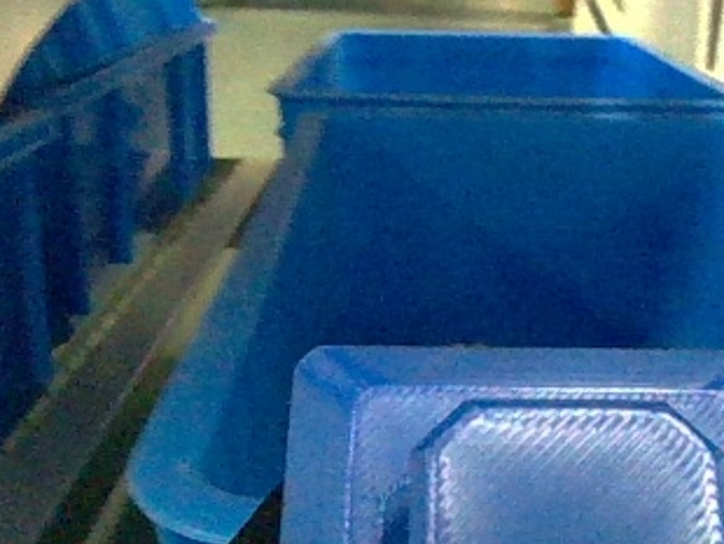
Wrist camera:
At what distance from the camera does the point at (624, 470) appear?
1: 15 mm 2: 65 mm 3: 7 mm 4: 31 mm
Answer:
2
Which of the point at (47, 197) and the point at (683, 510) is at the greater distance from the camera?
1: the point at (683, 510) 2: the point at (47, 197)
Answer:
2
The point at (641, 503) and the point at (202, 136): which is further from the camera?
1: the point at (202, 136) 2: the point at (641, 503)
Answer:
1
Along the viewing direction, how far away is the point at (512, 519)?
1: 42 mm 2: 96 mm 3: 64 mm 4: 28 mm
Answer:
3
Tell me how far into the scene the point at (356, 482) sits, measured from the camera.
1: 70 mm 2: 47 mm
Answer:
1
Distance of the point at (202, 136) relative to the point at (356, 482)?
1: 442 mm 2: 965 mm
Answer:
2
